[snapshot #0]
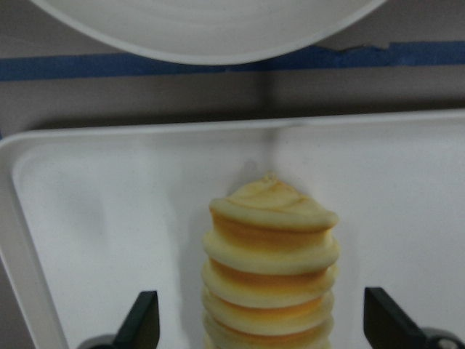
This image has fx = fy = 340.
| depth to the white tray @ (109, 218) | 7 inches. |
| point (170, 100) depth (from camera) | 6 inches. |
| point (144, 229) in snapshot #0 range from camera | 7 inches. |
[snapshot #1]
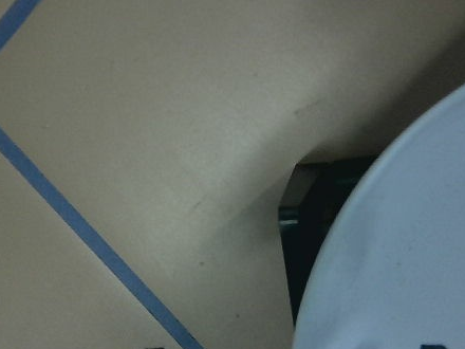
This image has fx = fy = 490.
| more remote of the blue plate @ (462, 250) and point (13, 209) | Point (13, 209). |
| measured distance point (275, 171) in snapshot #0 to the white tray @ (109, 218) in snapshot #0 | 4 inches. |
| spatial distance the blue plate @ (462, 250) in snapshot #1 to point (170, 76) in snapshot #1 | 6 inches. |
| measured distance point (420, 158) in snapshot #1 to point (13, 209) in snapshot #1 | 8 inches. |
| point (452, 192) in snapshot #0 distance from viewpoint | 7 inches. |
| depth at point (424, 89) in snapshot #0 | 6 inches. |
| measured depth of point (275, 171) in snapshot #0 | 7 inches. |
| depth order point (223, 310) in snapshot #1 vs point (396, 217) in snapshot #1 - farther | Point (223, 310) in snapshot #1. |
